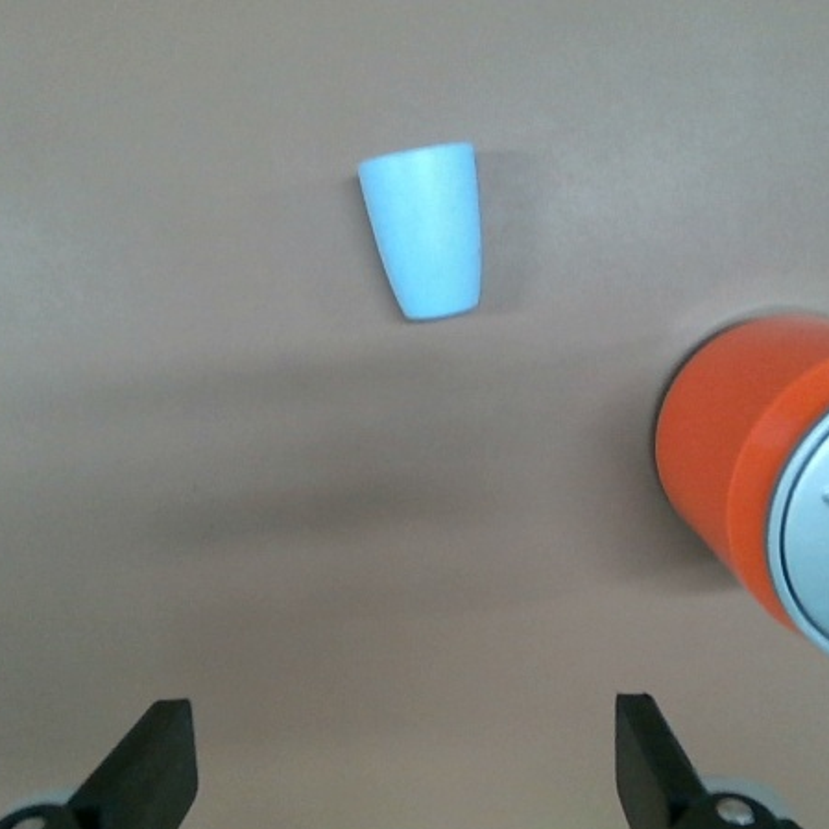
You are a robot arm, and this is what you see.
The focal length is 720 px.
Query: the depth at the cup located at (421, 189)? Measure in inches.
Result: 17.7
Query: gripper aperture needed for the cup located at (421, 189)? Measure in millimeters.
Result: 70
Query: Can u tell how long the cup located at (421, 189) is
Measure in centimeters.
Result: 10.8
